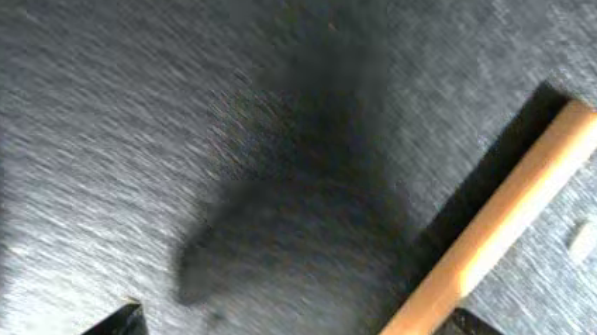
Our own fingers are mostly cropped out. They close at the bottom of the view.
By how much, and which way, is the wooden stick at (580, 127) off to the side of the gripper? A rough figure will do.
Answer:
Right by 0.05 meters
